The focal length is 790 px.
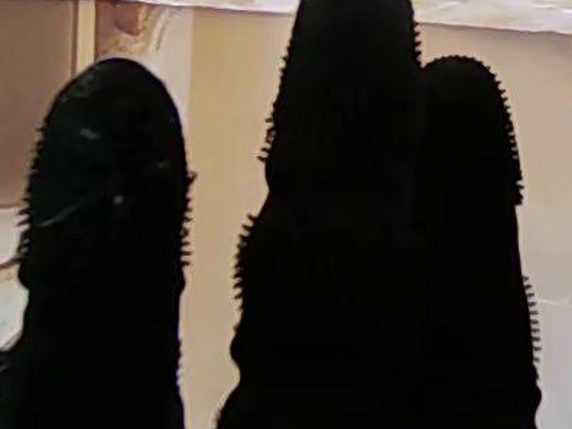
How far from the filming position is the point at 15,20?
355 mm

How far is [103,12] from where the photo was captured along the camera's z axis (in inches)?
14.26

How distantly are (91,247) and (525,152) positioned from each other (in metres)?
0.34

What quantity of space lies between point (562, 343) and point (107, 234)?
0.34 m

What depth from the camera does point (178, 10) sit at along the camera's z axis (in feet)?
1.21

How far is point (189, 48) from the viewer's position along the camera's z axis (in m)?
0.37

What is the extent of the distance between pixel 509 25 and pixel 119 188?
0.33 metres

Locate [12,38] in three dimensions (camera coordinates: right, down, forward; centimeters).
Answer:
(-10.9, -7.4, 35.3)

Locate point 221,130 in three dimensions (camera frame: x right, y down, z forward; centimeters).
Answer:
(-2.6, -3.8, 36.5)

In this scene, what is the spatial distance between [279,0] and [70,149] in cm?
26.6

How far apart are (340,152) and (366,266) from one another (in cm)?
1.3

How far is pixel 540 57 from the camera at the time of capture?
16.30 inches

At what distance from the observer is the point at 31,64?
1.156ft

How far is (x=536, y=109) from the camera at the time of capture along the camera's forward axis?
409 mm

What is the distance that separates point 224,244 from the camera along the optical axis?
35.6 cm

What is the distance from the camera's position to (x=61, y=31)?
35.8 centimetres

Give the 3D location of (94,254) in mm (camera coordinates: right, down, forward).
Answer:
(-22, 4, 106)

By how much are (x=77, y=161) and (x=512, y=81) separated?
0.34 meters
